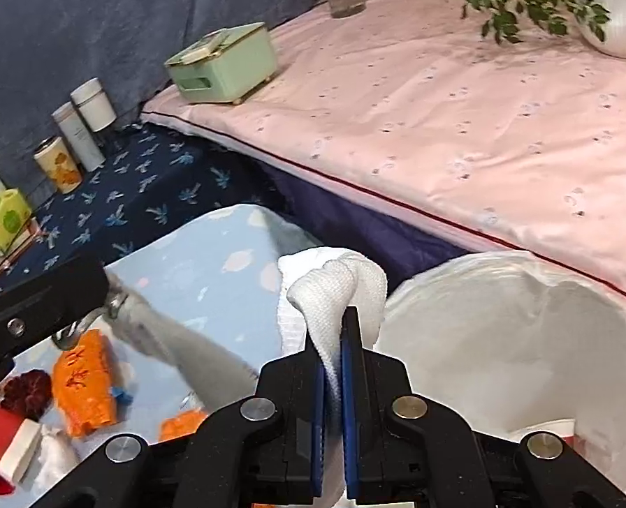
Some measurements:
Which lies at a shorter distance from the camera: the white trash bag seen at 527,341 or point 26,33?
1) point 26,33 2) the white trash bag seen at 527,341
2
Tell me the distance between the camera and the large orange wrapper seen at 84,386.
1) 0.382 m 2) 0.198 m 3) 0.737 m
1
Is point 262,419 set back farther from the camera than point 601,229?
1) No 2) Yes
1
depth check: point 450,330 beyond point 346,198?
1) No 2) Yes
1
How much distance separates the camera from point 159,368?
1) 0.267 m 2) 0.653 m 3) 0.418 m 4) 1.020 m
3
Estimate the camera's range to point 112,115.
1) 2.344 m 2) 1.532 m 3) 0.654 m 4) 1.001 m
4
